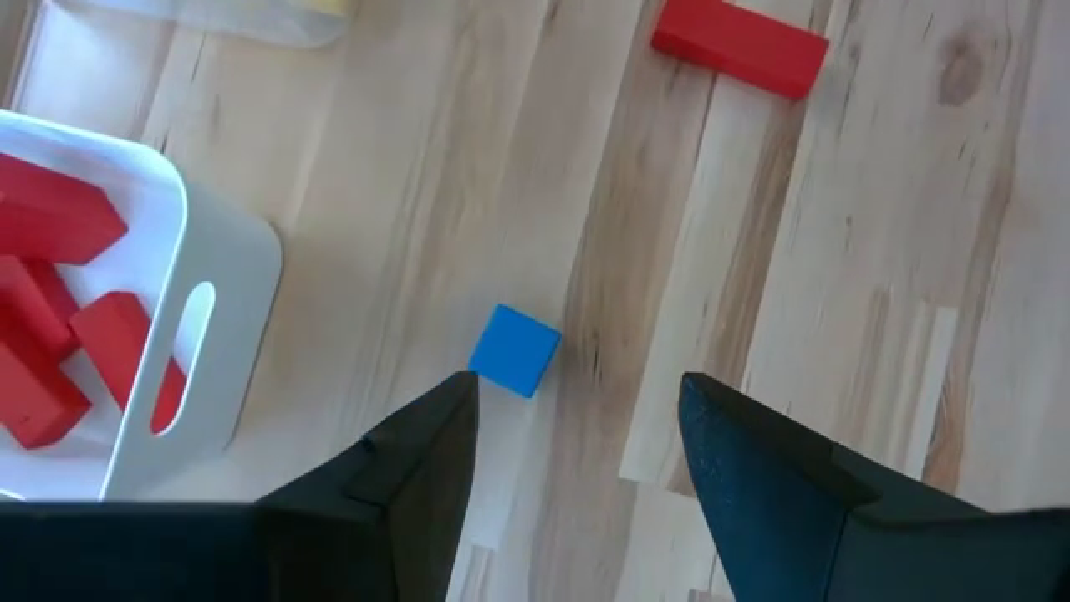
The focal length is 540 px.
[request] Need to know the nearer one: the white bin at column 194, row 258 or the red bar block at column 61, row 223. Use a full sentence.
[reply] Checking the white bin at column 194, row 258 against the red bar block at column 61, row 223, the one with less depth is the white bin.
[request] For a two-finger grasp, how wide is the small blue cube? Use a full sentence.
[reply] The estimated width of the small blue cube is 30 millimeters.
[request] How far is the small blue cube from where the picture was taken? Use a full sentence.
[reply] The estimated depth of the small blue cube from the camera is 225 millimeters.
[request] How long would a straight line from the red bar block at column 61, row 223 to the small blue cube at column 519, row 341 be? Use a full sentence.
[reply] distance from the red bar block at column 61, row 223 to the small blue cube at column 519, row 341 is roughly 203 millimeters
